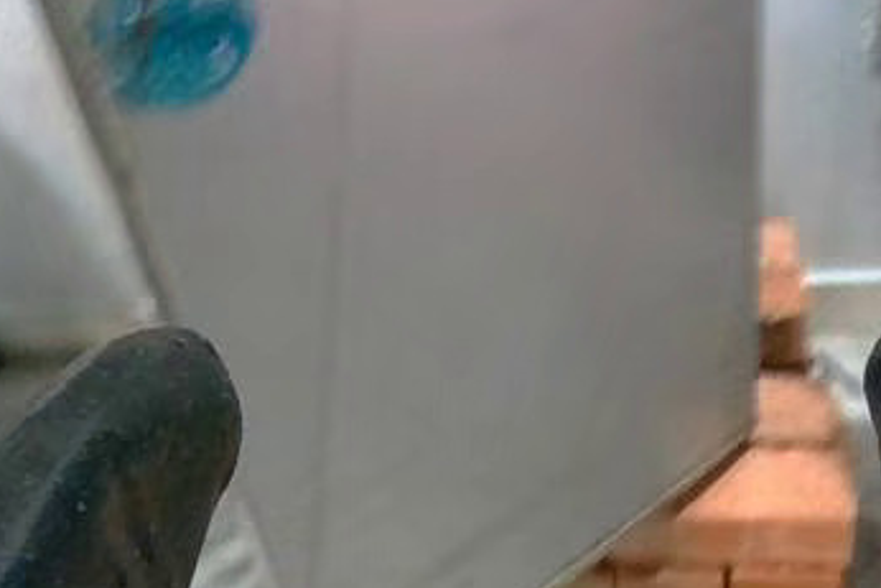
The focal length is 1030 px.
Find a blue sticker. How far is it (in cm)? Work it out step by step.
Location: (171, 57)
Edges: (98, 51), (255, 17)
Apparent span = √((255 - 98)² + (51 - 17)²) = 161 px
True span ≈ 7.1 cm
Depth = focal length · true span / apparent span = 1030 · 7.1 / 161 = 45.4 cm
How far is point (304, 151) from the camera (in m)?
0.502
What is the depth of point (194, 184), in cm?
46.7
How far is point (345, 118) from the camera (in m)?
0.512
